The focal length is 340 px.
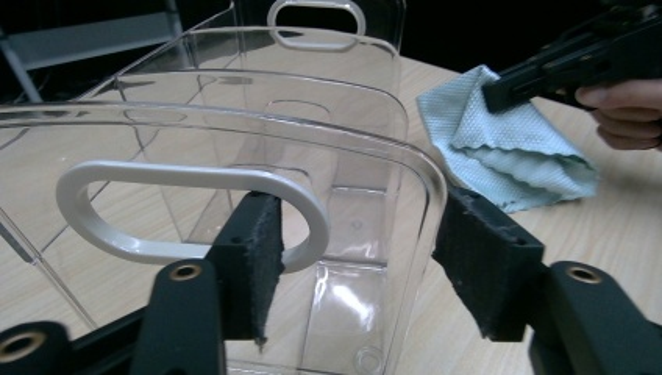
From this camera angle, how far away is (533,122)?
268 mm

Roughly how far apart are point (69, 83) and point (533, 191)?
7.725ft

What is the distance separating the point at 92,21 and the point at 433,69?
197.5 cm

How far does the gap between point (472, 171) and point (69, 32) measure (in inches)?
79.77

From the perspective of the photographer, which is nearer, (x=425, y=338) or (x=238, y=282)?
(x=238, y=282)

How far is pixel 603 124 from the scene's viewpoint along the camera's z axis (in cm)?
27.7

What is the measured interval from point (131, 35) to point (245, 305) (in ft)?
7.076

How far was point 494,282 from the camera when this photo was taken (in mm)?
75

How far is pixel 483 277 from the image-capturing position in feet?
0.259

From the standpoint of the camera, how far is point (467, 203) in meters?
0.087

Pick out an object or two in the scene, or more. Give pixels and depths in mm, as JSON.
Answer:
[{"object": "cloth", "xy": [506, 157], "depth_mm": 278}]

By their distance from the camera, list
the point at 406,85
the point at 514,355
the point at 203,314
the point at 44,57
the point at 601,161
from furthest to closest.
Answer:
the point at 44,57
the point at 406,85
the point at 601,161
the point at 514,355
the point at 203,314

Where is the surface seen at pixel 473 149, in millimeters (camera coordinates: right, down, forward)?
(119, -32, 283)

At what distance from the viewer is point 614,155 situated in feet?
1.134

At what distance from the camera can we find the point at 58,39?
5.198ft

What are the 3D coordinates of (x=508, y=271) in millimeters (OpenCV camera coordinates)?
(37, 17, 70)

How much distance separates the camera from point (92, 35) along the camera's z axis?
1663 millimetres

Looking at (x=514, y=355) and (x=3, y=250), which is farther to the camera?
(x=3, y=250)
